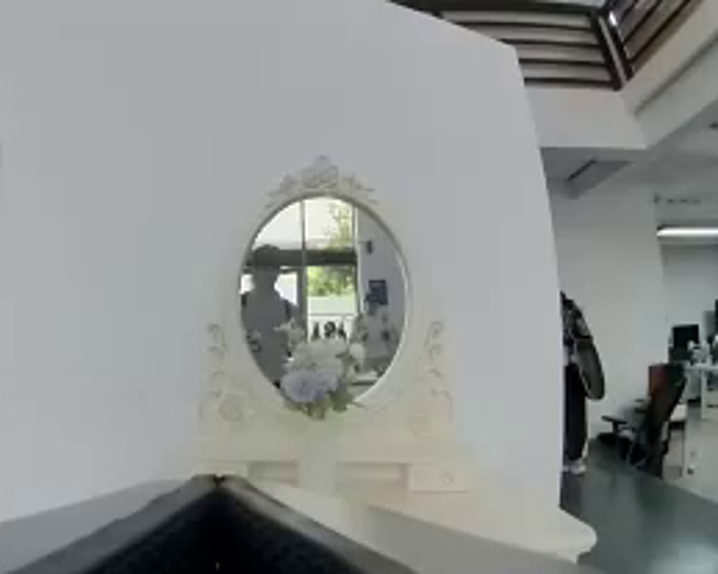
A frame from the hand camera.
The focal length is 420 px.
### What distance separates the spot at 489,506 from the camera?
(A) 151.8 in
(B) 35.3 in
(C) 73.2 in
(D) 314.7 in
B

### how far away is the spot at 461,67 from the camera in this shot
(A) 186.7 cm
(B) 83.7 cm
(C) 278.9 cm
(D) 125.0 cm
D

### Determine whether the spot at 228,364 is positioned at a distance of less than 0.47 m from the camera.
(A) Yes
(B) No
B

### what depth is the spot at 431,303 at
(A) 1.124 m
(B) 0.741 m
A

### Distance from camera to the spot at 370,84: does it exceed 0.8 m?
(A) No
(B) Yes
B

